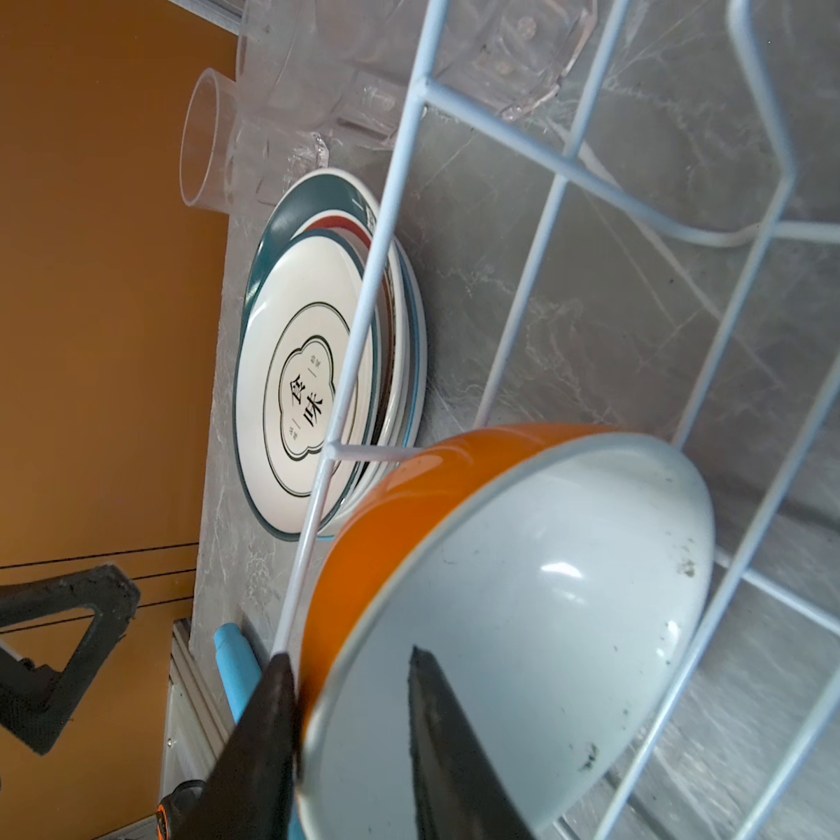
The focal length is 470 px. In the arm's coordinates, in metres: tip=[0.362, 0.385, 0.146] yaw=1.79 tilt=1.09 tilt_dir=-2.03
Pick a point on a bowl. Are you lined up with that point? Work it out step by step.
Bowl: at (561, 599)
Where the gripper would land if lowered straight down: (562, 610)
Offset right in the picture ~ -0.001 m
Offset up in the picture ~ 0.002 m
Picture right, in the arm's axes = (cos(yaw), sin(yaw)) = (cos(1.79), sin(1.79)) = (-0.217, 0.976)
Picture up, in the arm's axes = (-sin(yaw), cos(yaw)) = (-0.976, -0.217)
Move = offset right * picture right + offset up * picture up = -0.001 * (-0.217, 0.976) + 0.002 * (-0.976, -0.217) = (-0.002, -0.001) m
Goal = tip + move = (0.362, 0.385) + (-0.002, -0.001) = (0.360, 0.384) m
Length of the move = sqrt((-0.002)**2 + (-0.001)**2) = 0.002 m
Lined up (within 0.02 m)? 0.002 < 0.02, so yes
